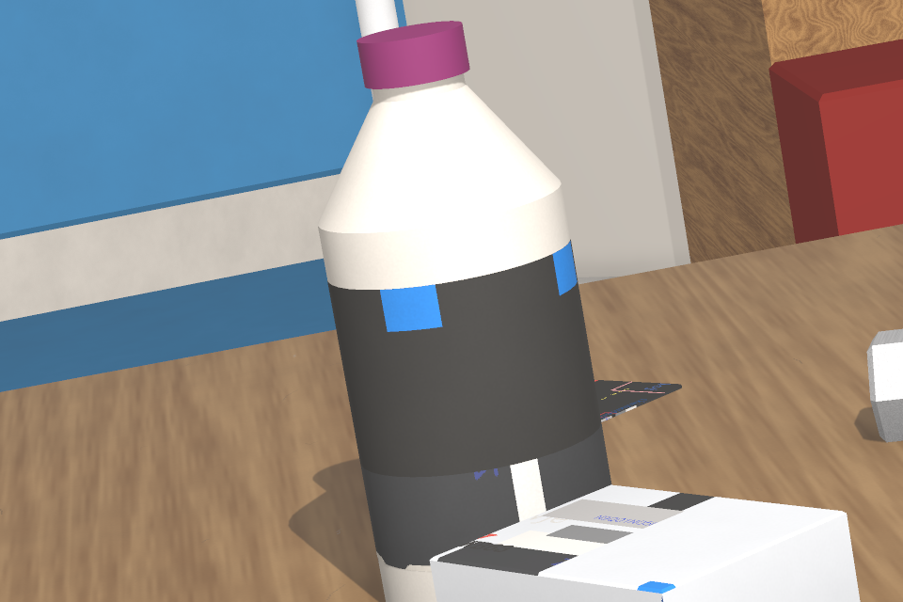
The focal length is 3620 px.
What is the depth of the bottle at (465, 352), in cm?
100.9
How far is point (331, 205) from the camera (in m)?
1.011
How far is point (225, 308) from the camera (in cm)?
252.6
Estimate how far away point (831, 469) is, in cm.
110.2
